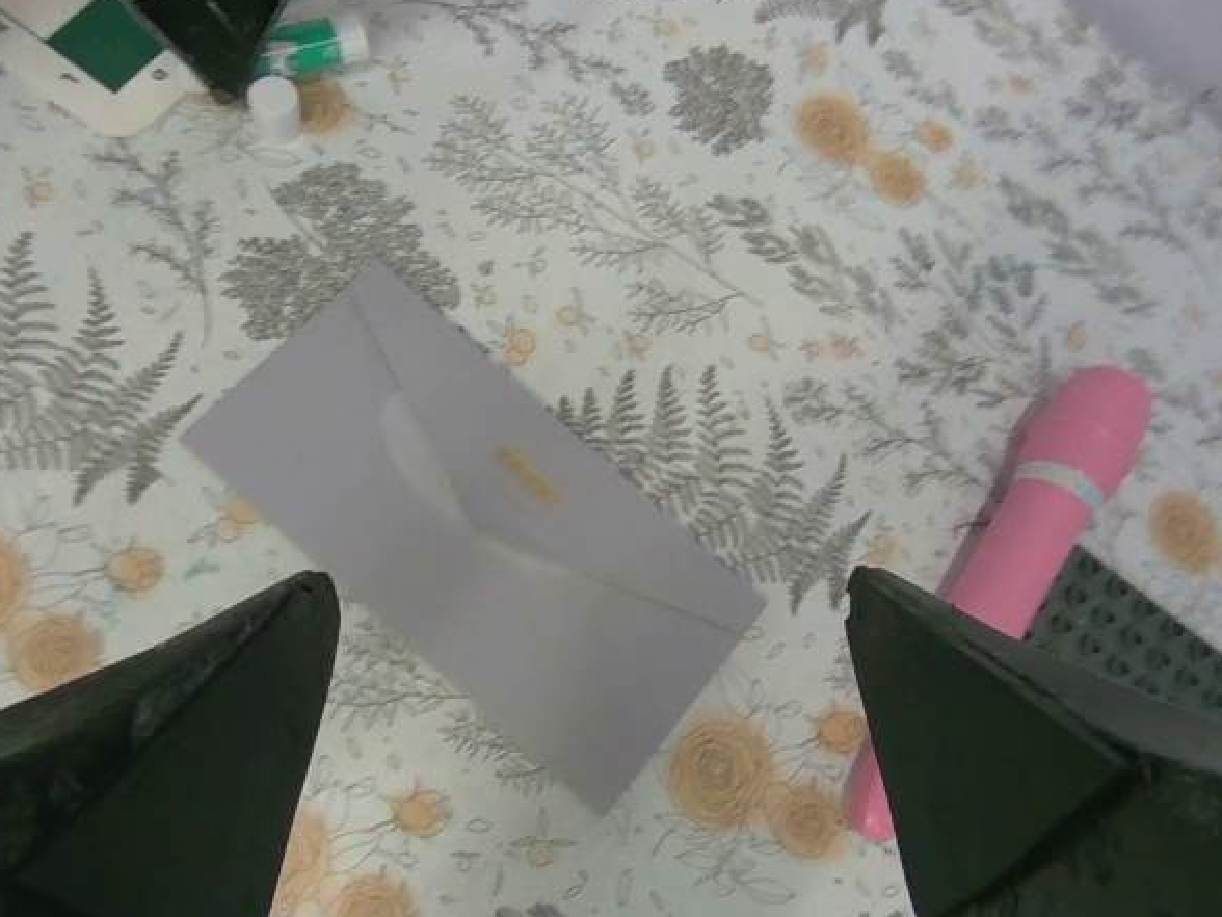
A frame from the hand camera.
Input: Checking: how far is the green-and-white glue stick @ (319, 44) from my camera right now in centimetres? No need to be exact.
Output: 37
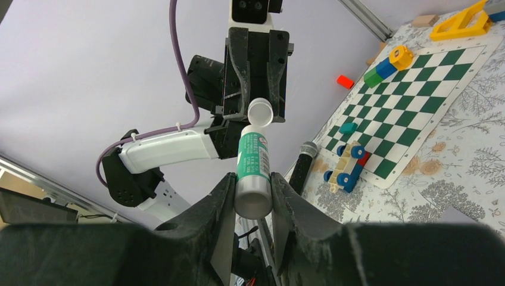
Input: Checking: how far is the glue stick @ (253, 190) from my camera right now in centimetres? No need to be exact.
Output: 12
